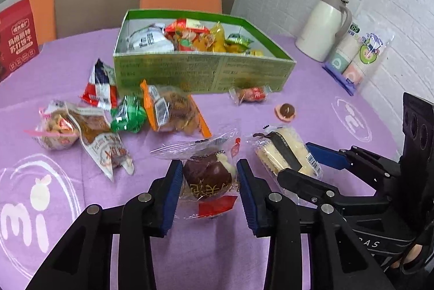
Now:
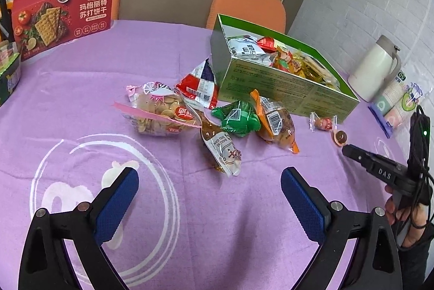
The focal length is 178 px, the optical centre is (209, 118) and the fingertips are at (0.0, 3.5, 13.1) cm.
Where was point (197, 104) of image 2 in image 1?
[94, 110]
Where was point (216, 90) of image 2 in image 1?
[113, 91]
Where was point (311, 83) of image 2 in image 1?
[216, 56]
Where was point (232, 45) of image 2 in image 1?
[134, 39]
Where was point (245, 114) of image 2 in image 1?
[132, 110]
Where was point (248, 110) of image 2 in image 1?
[135, 105]
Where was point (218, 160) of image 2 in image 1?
[98, 163]
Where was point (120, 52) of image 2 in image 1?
[43, 76]
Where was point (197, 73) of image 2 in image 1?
[91, 79]
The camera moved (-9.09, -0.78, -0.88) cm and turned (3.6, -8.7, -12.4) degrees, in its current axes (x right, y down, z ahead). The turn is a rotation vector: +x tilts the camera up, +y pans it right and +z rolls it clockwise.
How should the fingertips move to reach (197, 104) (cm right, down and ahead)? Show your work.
Match in image 1: (94, 110)
Lens distortion: too large to triangulate
Depth ≈ 21.8 cm
Right of the camera = (x - centre x) * depth / focal length = (197 - 209) * 21.8 / 178 = -1.5 cm
Down from the camera = (y - centre y) * depth / focal length = (104 - 118) * 21.8 / 178 = -1.7 cm
Offset = (right, down, depth) - fingertips = (-1.5, -1.7, 21.8) - (0.0, 3.5, 13.1) = (-1.5, -5.2, 8.7) cm
Is that point where the fingertips would close? no
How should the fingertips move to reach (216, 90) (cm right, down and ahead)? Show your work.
Match in image 1: (113, 91)
Lens distortion: too large to triangulate
Depth ≈ 23.0 cm
Right of the camera = (x - centre x) * depth / focal length = (216 - 209) * 23.0 / 178 = 0.9 cm
Down from the camera = (y - centre y) * depth / focal length = (90 - 118) * 23.0 / 178 = -3.6 cm
Offset = (right, down, depth) - fingertips = (0.9, -3.6, 23.0) - (0.0, 3.5, 13.1) = (0.9, -7.1, 9.9) cm
Is that point where the fingertips would close? no
